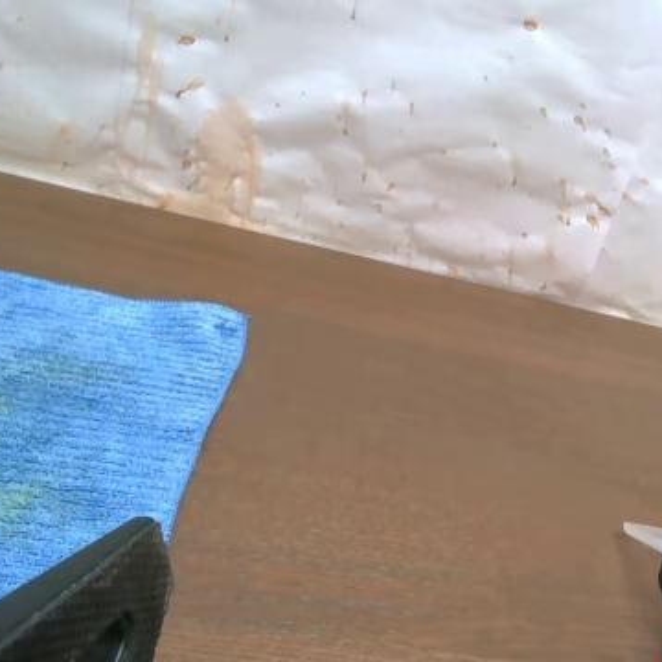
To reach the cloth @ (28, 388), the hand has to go left.
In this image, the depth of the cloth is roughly 13 inches.
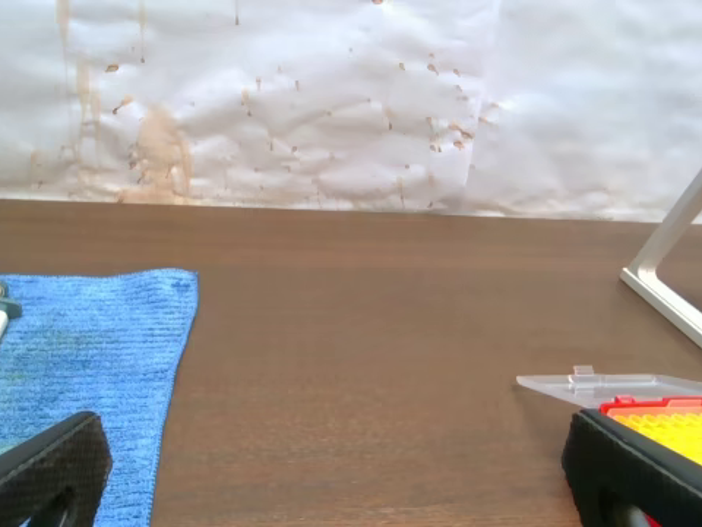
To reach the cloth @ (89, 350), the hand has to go left.
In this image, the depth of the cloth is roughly 14 inches.
